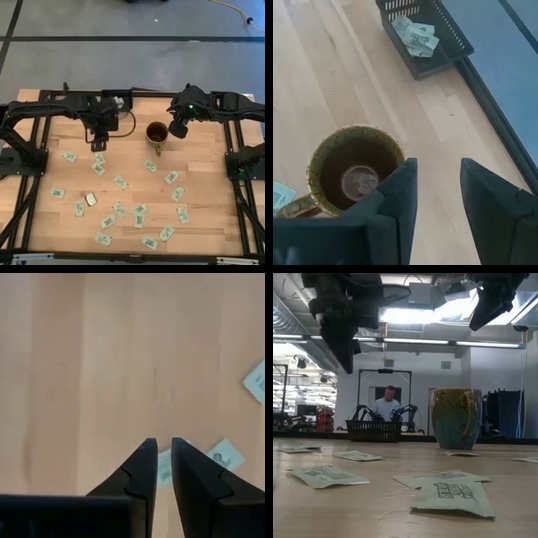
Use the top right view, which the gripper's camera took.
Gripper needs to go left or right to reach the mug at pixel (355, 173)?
Left, no doubt.

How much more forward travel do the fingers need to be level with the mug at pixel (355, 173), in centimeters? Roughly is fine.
Around 20 centimeters forward.

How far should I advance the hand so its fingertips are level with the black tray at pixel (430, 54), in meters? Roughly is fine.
0.36 meters from the fingertips.

